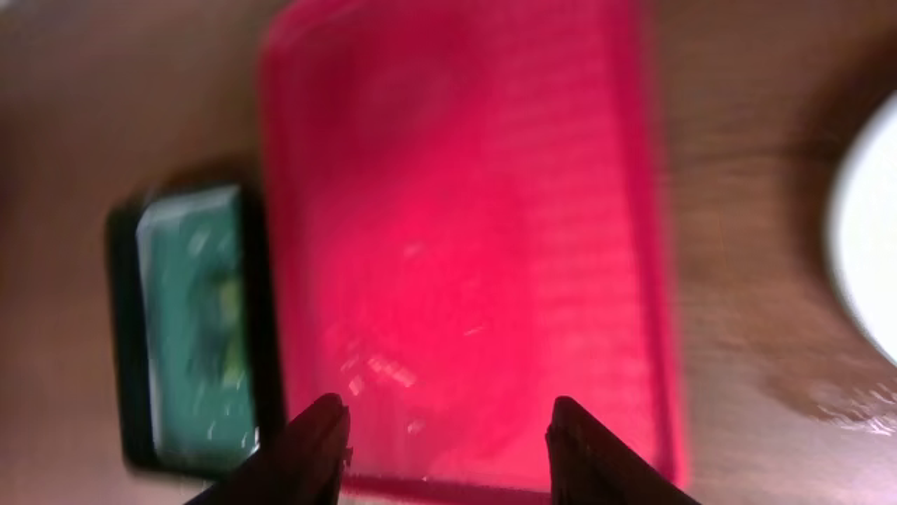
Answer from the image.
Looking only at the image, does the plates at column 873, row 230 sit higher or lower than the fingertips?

higher

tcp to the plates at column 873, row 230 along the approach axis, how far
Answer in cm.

15.1

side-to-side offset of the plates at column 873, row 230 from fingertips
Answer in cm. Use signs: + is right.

+22.6

